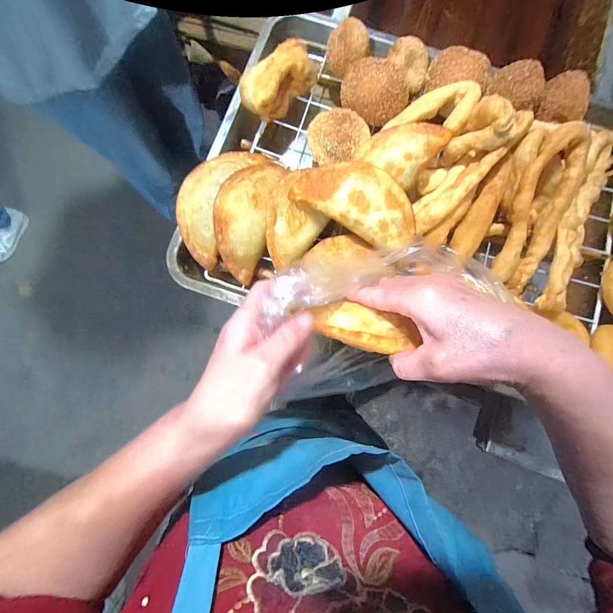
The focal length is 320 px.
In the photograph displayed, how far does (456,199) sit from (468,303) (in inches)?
6.66

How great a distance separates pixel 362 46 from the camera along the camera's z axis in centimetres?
37.2

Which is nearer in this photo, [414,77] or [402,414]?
[402,414]

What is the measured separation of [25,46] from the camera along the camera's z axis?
50.1 cm

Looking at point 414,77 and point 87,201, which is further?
point 87,201

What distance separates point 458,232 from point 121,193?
2.473 feet

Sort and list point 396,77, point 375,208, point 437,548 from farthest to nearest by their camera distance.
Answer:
1. point 396,77
2. point 375,208
3. point 437,548

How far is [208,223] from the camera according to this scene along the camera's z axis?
0.35 meters

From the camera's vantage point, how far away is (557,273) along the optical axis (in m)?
0.34

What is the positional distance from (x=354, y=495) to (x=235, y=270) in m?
0.25

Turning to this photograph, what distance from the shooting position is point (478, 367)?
19.8cm

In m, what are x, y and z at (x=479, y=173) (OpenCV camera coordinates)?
(0.178, -0.137, 0.324)

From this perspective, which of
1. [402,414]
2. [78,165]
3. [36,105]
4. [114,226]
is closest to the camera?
[402,414]

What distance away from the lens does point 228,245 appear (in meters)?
0.34

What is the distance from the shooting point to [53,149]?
61.3 cm

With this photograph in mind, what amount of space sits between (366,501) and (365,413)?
7.0 centimetres

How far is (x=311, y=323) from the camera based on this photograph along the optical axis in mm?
238

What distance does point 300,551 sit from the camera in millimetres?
202

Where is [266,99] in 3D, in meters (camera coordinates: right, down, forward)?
(-0.046, -0.239, 0.365)

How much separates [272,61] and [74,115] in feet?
1.59

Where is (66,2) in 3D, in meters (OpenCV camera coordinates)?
(-0.390, -0.493, 0.513)

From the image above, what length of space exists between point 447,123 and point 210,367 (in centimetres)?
36.2

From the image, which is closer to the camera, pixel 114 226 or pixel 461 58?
pixel 461 58
